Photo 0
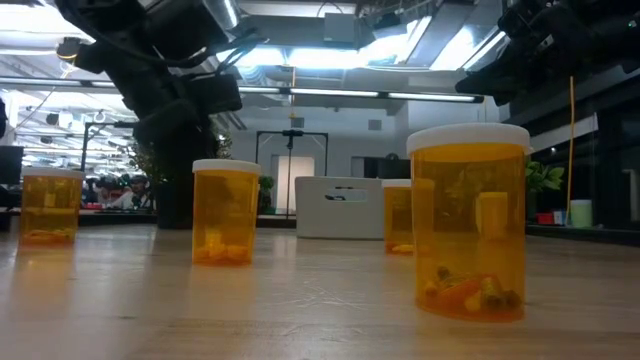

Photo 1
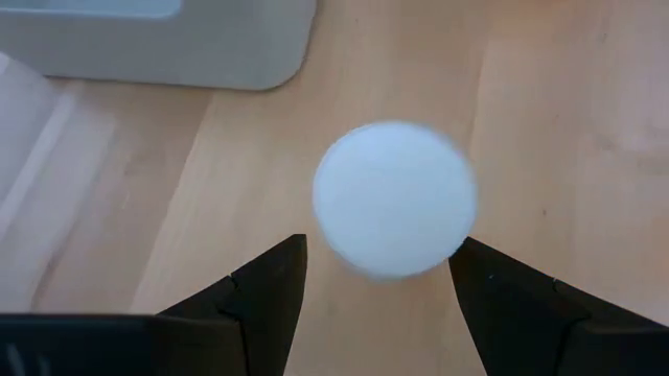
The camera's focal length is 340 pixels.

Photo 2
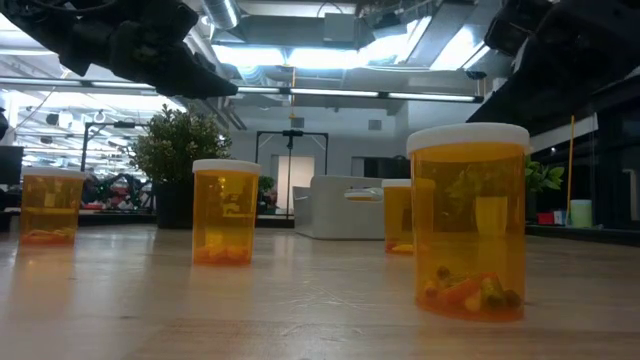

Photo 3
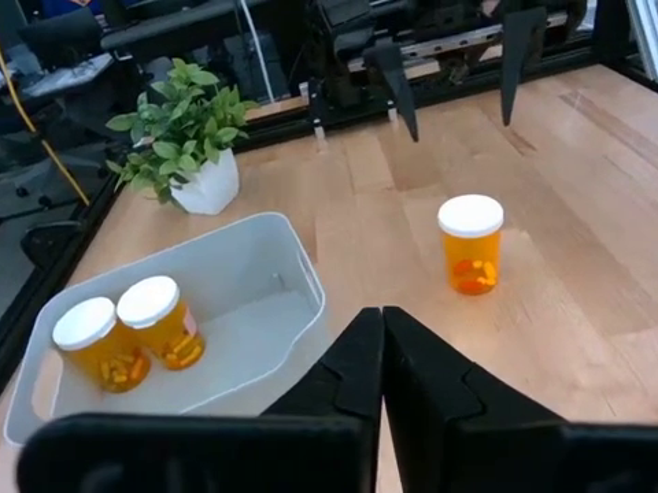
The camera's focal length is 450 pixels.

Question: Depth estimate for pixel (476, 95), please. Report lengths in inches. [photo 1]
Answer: roughly 6.7 inches

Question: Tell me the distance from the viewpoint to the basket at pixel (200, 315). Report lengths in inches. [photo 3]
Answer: roughly 14.8 inches

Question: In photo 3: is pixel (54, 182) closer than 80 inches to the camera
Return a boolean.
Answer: false

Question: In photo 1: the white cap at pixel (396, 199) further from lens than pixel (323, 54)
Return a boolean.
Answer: false

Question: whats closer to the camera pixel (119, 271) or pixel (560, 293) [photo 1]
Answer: pixel (560, 293)

